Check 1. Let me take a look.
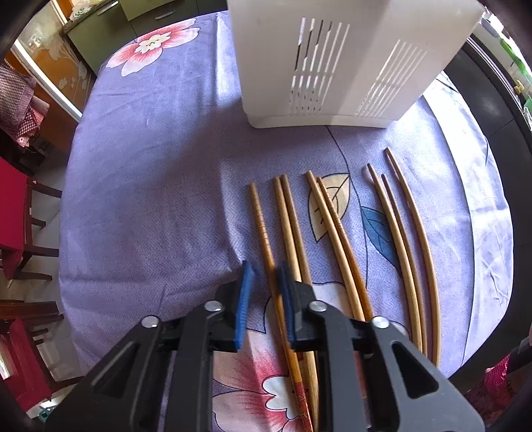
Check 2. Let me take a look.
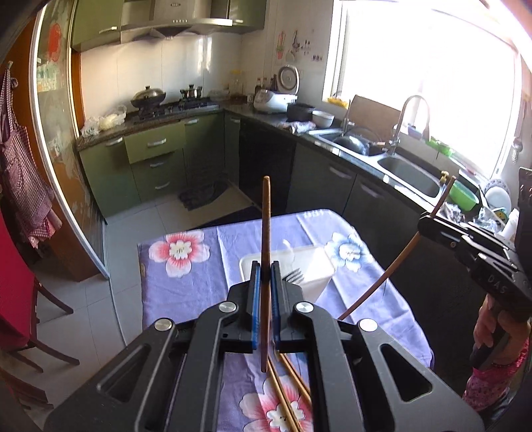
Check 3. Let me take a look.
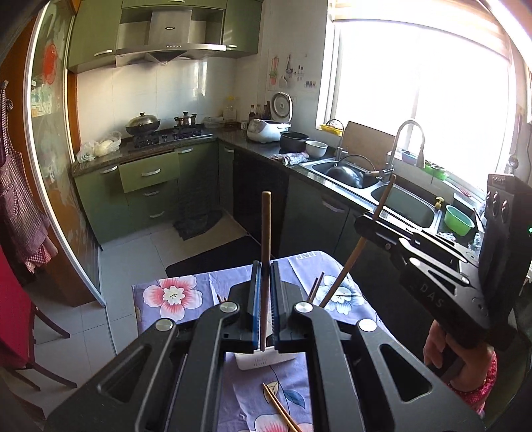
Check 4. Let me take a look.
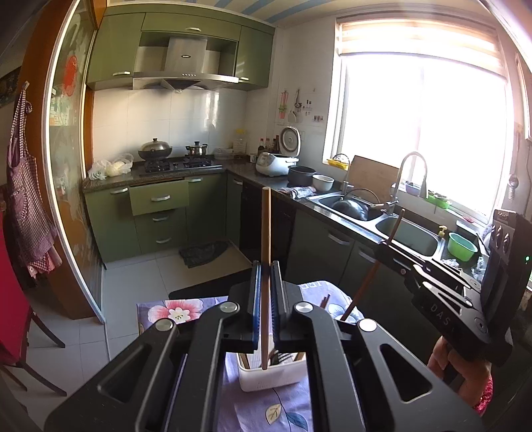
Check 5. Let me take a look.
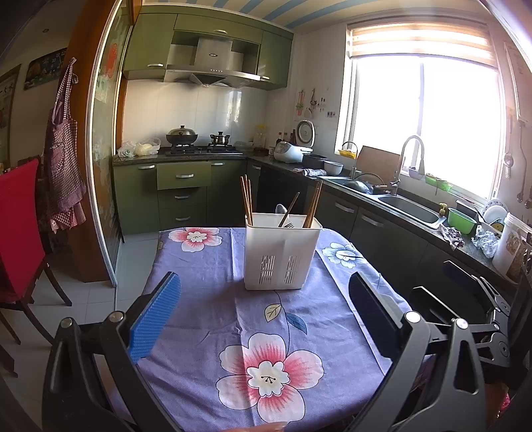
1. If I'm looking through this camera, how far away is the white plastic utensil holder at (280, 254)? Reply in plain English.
Its depth is about 39 centimeters.
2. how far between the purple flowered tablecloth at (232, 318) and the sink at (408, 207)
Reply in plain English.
It comes to 122 centimeters.
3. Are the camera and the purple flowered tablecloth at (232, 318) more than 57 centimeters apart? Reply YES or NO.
NO
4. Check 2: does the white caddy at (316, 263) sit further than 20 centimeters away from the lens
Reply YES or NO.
YES
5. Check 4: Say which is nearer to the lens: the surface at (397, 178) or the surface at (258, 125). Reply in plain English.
The surface at (397, 178) is in front.
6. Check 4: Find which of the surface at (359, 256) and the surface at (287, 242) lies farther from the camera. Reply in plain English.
The surface at (287, 242) is deeper.
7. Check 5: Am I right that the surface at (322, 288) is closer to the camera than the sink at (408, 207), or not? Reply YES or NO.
YES
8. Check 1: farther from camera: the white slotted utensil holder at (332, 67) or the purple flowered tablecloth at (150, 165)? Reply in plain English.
The purple flowered tablecloth is further.
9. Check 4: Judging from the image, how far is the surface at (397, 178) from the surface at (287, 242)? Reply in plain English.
My estimate is 80 centimeters.
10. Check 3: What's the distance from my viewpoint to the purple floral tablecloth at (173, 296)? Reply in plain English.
Depth: 48 centimeters.
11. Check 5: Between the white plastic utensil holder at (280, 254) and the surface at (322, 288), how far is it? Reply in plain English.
Around 15 centimeters.
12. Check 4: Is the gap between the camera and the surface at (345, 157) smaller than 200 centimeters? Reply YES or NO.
YES
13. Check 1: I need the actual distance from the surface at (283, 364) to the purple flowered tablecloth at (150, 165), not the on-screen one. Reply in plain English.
About 18 centimeters, straight-line.
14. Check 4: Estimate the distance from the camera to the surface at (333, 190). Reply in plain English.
Roughly 141 centimeters.
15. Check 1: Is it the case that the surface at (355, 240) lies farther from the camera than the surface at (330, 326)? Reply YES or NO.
YES
